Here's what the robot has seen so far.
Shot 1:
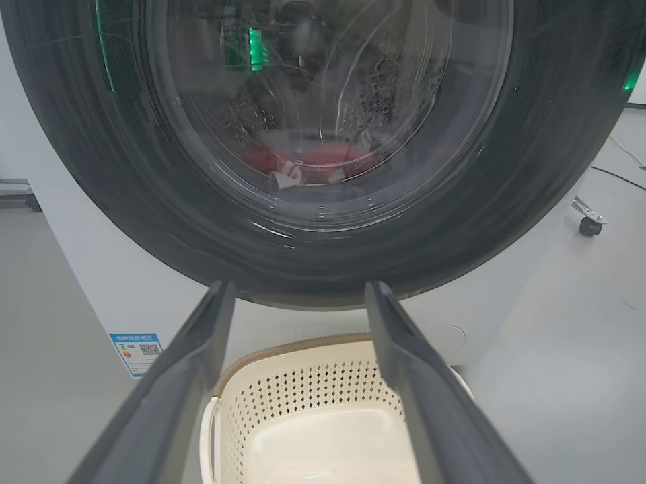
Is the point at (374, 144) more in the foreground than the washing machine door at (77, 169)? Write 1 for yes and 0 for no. 0
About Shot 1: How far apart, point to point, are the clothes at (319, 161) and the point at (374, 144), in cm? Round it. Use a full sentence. In the real scene, the clothes at (319, 161) and the point at (374, 144) are separated by 7 centimeters, point to point.
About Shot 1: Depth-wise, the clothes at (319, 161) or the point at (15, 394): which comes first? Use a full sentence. Between the clothes at (319, 161) and the point at (15, 394), the one more in the foreground is the clothes at (319, 161).
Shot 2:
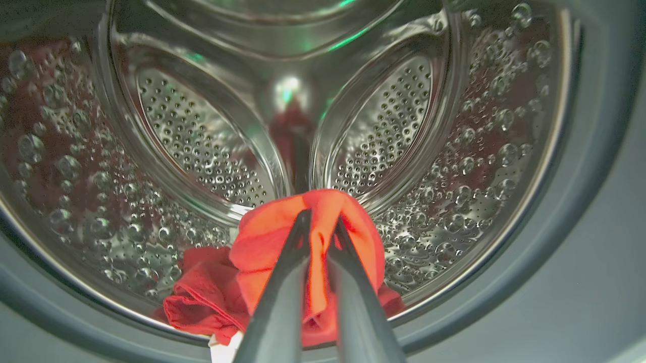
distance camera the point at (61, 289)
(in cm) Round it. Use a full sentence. The range from the camera to the point at (61, 289) is 16 centimeters.
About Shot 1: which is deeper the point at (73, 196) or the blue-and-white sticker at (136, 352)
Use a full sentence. Between the point at (73, 196) and the blue-and-white sticker at (136, 352), the greater distance from the camera belongs to the blue-and-white sticker at (136, 352).
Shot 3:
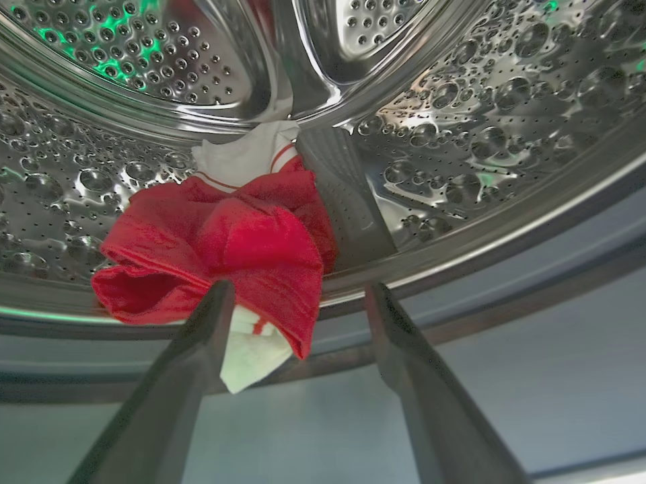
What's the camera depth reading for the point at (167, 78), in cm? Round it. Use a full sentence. As far as I can tell, the point at (167, 78) is 30 centimeters from the camera.
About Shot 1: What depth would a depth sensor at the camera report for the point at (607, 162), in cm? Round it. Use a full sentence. The z-distance from the camera to the point at (607, 162) is 148 centimeters.
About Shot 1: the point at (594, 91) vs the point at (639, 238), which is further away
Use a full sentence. Between the point at (594, 91) and the point at (639, 238), the greater distance from the camera belongs to the point at (639, 238).
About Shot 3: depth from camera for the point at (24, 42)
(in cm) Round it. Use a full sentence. The scene depth at the point at (24, 42) is 25 centimeters.
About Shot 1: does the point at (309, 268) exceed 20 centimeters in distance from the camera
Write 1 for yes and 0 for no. 1
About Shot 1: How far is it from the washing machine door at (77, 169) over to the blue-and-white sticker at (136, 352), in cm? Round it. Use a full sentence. The blue-and-white sticker at (136, 352) lies at a distance from the washing machine door at (77, 169) of about 29 centimeters.
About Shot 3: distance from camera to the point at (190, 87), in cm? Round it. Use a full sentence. The point at (190, 87) has a depth from the camera of 31 centimeters.
